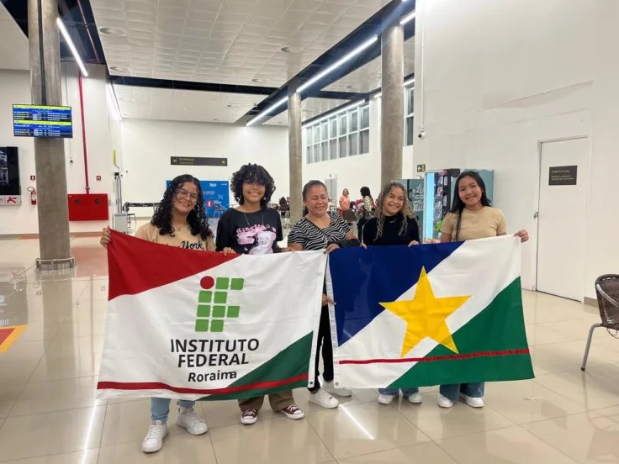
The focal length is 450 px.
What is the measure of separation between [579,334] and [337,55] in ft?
31.2

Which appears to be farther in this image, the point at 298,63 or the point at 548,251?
the point at 298,63

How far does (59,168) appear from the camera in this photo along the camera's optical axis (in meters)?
7.70

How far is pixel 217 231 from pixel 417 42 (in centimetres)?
656

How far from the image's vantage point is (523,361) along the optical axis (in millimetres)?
2665

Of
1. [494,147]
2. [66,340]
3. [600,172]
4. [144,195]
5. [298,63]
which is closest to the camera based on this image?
[66,340]

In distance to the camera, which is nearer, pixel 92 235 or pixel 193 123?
pixel 92 235

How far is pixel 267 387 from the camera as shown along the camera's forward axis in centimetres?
246

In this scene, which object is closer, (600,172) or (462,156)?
(600,172)

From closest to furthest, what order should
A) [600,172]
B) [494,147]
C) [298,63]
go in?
1. [600,172]
2. [494,147]
3. [298,63]

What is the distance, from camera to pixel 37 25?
736 centimetres

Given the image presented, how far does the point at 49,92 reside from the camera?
759 centimetres

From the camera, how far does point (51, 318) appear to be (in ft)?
15.8

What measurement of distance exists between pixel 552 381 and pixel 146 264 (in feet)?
9.35

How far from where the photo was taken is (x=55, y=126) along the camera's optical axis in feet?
24.4

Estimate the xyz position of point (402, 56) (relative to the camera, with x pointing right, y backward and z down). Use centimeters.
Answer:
(191, -920, -361)

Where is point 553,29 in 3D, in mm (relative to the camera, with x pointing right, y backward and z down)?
(3000, -5480, -2483)

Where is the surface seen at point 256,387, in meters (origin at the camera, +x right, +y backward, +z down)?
(-0.29, -2.44, 0.85)

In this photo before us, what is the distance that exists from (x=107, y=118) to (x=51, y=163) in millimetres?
5559

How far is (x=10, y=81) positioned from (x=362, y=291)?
13.3m

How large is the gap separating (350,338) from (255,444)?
76 cm

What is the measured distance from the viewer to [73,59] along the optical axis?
1168 cm

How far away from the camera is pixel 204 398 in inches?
92.9
